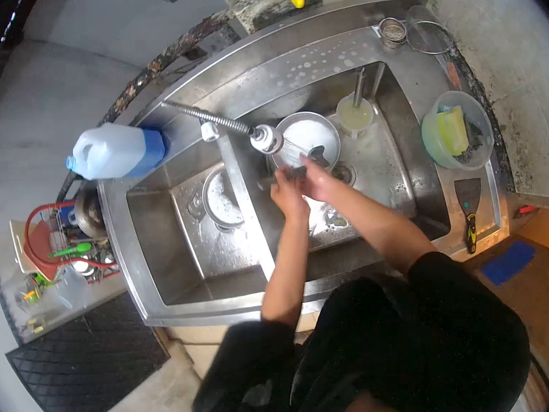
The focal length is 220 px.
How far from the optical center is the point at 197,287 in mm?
1002

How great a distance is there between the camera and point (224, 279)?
3.321 feet

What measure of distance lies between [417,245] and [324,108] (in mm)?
671

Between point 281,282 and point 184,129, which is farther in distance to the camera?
point 184,129

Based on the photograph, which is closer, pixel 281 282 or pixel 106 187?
pixel 281 282

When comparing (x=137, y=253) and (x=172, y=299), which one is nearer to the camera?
(x=137, y=253)

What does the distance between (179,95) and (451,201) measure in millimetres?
806

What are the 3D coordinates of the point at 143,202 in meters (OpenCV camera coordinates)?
(-0.622, -0.020, 0.911)

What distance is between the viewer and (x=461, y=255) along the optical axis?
1.359 feet

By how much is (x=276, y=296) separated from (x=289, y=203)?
18.7 cm

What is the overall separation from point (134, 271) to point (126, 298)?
116.0cm

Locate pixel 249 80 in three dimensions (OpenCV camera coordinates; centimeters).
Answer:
(-7.1, -36.8, 56.4)

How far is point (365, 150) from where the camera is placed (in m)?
0.770

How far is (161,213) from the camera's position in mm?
989

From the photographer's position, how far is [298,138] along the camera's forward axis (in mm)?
744

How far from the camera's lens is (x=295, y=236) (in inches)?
16.96

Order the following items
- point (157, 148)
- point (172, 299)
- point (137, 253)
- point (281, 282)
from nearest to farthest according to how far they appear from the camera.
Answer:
point (281, 282) < point (157, 148) < point (137, 253) < point (172, 299)

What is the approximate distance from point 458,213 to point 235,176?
62.9 centimetres

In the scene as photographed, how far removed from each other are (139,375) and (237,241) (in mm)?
1827

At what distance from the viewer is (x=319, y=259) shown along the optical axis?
70.9 centimetres

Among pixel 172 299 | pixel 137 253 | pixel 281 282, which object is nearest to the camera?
pixel 281 282

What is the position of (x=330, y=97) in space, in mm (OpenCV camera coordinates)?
(215, -416, 751)

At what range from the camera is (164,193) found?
1.018 metres
